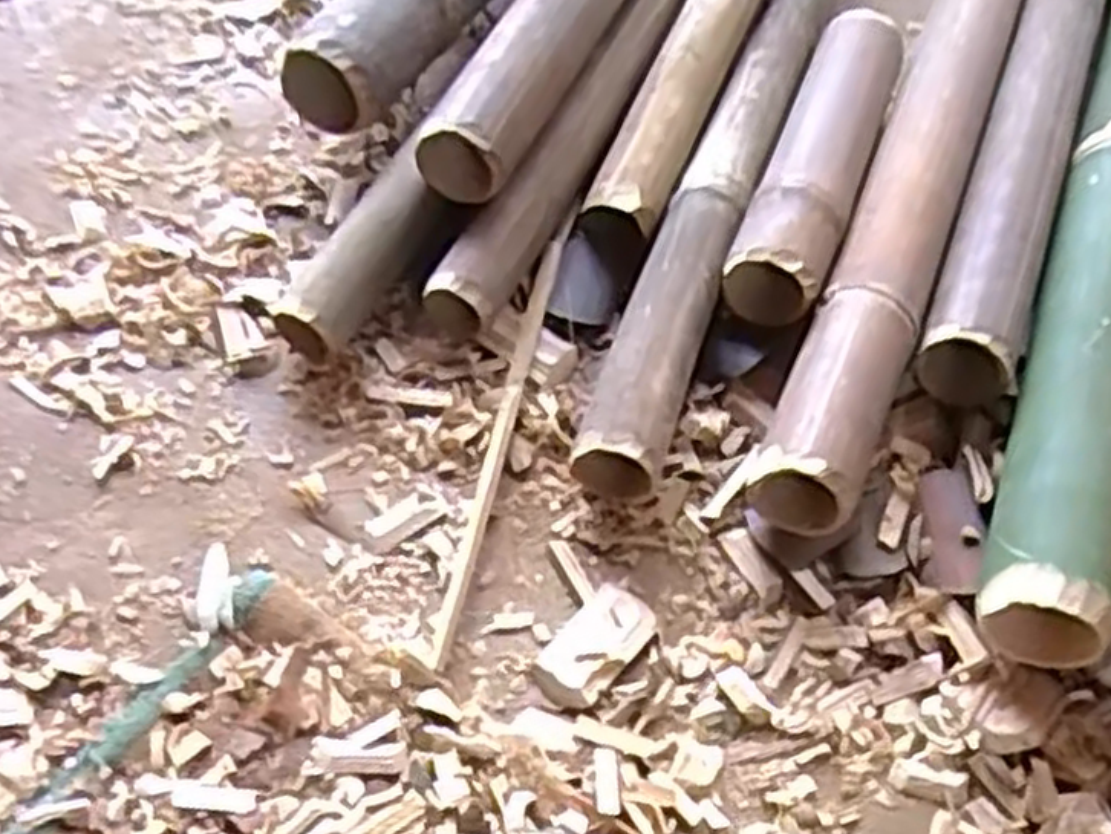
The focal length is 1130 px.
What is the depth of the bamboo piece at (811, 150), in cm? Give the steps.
Endpoints: (883, 15), (752, 326)
True span ≈ 21.3 cm
Span in pixels = √((883 − 752)² + (326 − 15)²) = 337 px
Depth = focal length × true span / span in pixels = 1130 × 21.3 / 337 = 71.4 cm
